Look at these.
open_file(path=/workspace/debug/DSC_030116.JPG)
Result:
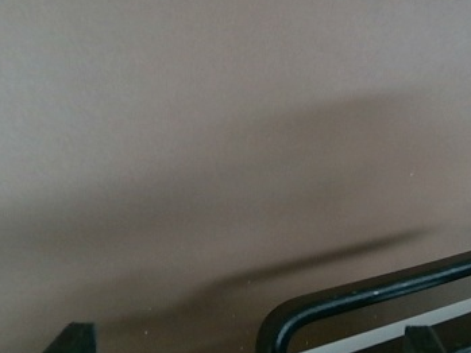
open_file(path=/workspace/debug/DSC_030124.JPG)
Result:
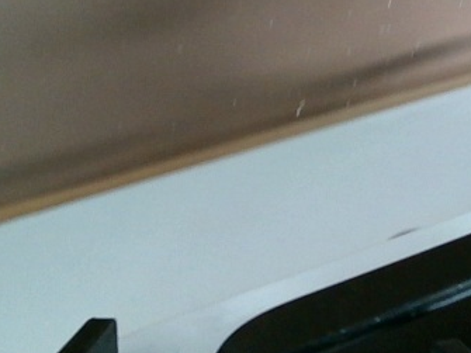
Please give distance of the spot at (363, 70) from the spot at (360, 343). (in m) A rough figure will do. 0.19
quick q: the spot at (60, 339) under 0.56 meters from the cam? Yes.
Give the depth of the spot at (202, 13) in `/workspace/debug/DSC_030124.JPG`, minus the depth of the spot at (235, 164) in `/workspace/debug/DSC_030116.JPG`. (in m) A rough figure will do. -0.08
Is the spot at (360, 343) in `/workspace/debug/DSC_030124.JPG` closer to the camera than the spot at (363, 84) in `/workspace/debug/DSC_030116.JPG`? Yes.
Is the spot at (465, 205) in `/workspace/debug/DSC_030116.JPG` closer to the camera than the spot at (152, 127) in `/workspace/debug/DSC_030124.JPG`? No.
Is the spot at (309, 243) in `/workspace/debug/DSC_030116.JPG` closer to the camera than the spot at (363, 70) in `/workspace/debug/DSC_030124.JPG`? No.
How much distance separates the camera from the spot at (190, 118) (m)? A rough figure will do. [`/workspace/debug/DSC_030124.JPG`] 0.28
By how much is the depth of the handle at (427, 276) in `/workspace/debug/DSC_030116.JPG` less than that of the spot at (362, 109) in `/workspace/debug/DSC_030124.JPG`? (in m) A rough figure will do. 0.06
